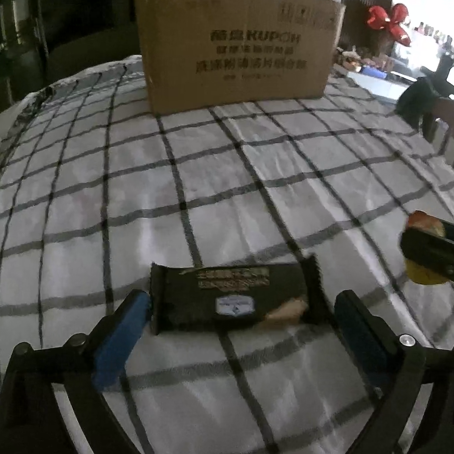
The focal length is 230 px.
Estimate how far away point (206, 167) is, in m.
0.179
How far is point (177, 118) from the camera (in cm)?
22.5
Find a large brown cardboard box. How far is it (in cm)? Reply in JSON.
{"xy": [216, 43], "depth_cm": 17.6}
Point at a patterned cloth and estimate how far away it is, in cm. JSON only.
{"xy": [98, 189], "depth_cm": 16.2}
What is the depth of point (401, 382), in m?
0.045
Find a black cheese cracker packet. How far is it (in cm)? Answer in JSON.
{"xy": [241, 296], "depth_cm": 11.4}
